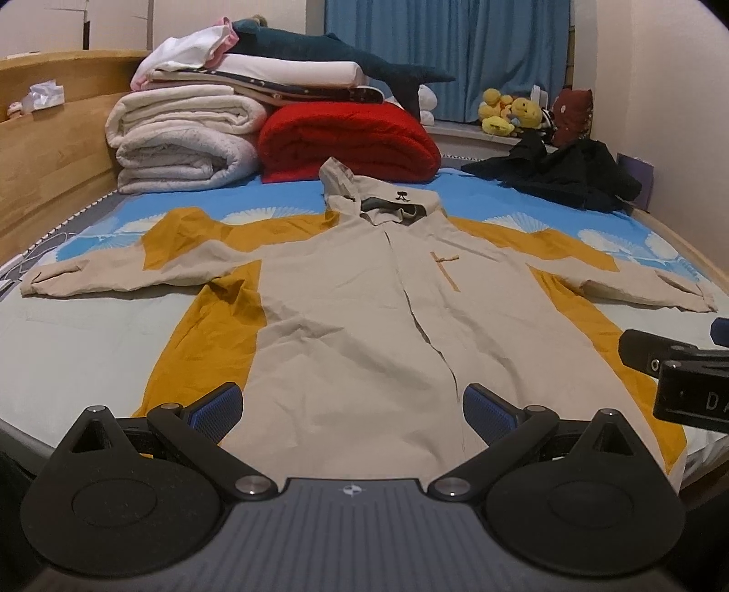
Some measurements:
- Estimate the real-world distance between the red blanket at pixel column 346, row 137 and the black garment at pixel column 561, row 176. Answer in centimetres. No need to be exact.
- roughly 77cm
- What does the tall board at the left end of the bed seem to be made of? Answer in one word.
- Wood
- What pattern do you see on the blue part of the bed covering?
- It has large white fan-like or flower-like shapes.
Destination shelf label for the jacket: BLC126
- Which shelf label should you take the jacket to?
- The jacket should go to the shelf labelled BLC126.
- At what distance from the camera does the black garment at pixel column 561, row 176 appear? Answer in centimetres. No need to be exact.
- roughly 100cm
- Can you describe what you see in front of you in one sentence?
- A beige and mustard-yellow jacket is laid out with its sleeves spread on a bed, with folded bedding, a dark garment and some soft toys behind it.
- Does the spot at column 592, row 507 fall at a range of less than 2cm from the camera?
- no
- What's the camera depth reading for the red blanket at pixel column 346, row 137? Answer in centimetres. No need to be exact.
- roughly 93cm
